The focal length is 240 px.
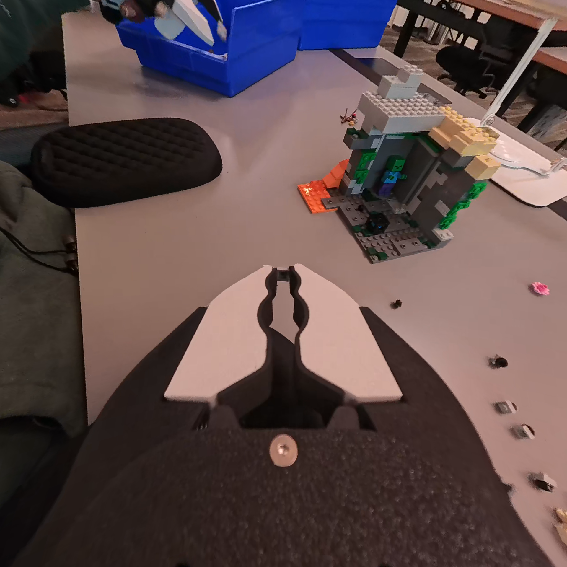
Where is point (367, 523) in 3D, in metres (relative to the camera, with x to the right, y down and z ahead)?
(0.014, 0.041, 0.041)

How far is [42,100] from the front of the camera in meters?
1.633

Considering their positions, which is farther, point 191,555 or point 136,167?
point 136,167

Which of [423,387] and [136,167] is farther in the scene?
[136,167]

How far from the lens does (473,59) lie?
1665mm

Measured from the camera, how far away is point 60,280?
0.618 ft

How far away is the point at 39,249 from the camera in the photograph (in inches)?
7.34

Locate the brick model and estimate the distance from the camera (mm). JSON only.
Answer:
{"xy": [408, 172], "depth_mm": 265}

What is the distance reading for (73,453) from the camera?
124 millimetres

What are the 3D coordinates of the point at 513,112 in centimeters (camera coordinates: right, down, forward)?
(239.7, -177.7, 247.4)

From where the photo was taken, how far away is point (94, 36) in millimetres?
463

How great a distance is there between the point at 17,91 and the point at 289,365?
1508mm

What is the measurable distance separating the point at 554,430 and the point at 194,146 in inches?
16.40

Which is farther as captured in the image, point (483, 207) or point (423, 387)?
point (483, 207)

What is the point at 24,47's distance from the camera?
30.9 centimetres

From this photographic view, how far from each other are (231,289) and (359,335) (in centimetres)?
5.7

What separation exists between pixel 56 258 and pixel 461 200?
362 millimetres

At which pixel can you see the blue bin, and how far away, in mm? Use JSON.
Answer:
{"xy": [245, 55], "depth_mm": 372}

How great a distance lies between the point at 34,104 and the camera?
1.589 meters
